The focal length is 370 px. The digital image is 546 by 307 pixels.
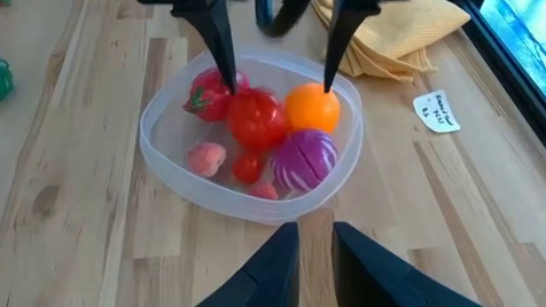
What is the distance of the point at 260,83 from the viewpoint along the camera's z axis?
37.1 cm

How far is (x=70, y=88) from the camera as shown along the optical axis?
15.57 inches

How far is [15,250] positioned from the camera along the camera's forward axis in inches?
11.01

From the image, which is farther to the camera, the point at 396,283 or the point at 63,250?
the point at 63,250

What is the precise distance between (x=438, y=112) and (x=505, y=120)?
7.6 cm

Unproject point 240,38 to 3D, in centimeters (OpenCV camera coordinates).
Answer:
(-4.0, -14.2, 47.1)

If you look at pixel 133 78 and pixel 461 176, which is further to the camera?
pixel 133 78

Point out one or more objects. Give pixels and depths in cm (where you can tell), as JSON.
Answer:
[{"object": "pale striped-wood counter", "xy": [47, 266], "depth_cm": 27.3}, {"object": "clear tupperware", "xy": [169, 163]}]

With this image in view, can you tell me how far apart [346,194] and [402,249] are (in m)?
0.066

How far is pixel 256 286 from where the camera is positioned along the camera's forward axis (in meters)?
0.066

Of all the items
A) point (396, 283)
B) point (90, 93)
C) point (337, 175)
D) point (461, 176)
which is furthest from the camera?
point (90, 93)

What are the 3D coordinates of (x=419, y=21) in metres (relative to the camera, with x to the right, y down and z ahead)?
(0.185, -0.167, 0.472)

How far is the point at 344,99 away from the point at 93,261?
0.831 ft

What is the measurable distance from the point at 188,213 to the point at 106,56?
234 mm

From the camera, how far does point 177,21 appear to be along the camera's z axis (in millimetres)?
485

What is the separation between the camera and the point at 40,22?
468 mm

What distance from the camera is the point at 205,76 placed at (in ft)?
1.116

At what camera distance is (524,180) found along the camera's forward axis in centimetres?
35.0
